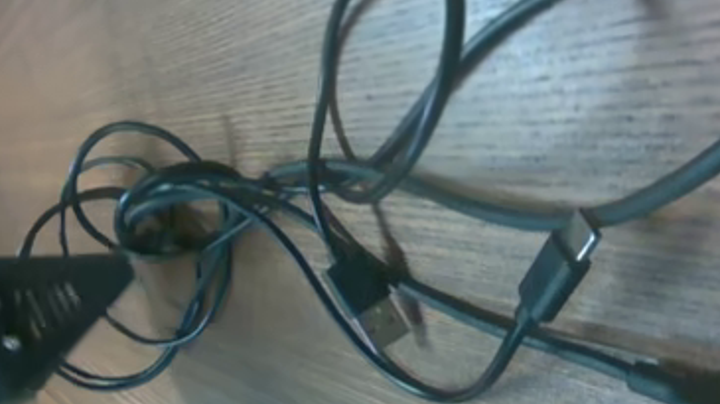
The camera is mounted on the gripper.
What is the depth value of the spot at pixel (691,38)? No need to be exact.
Roughly 12 centimeters.
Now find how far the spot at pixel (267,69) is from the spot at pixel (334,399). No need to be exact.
I'd say 12 centimeters.
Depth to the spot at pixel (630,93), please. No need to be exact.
I'd say 13 centimeters.
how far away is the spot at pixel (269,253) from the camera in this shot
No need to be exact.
Estimated at 24 centimeters.
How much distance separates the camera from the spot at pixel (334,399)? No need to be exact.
It's roughly 23 centimeters from the lens.
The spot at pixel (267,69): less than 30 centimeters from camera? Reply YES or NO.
YES
